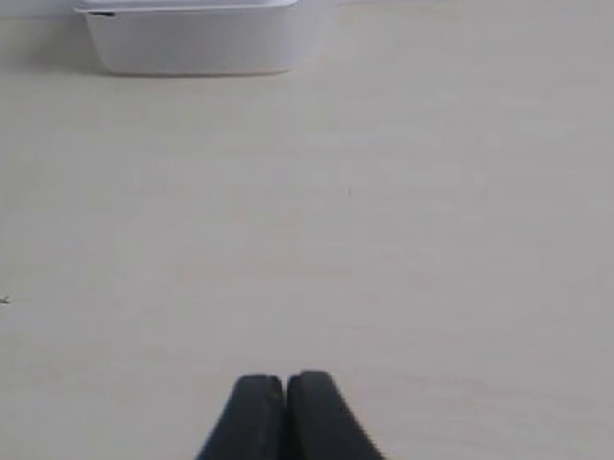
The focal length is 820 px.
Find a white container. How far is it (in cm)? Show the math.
Pixel: (242, 5)
Edge pixels: (81, 13), (331, 2)
Size in the image = sqrt((331 - 81)^2 + (13 - 2)^2) = 250 px
True size ≈ 19.3 cm
Distance = focal length * true size / size in the image = 820 * 19.3 / 250 = 63.3 cm
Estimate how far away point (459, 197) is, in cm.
45.8
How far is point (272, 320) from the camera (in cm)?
40.1
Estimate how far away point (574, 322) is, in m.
0.369
